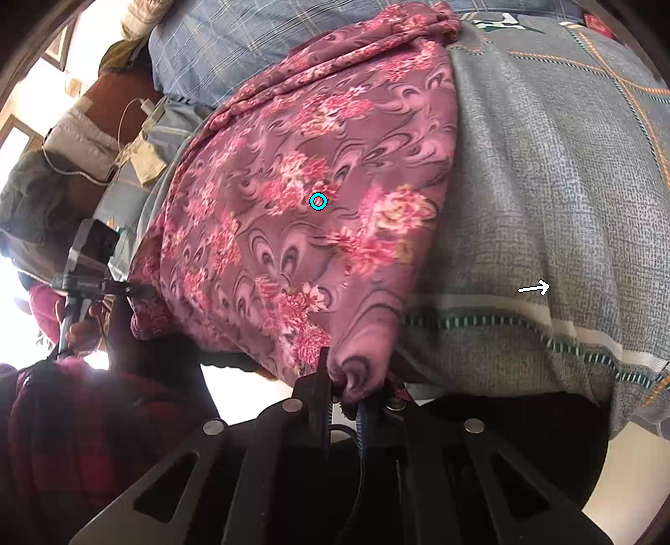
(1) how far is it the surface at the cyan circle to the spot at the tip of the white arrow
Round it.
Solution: roughly 14 centimetres
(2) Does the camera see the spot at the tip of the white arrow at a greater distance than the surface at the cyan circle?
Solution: no
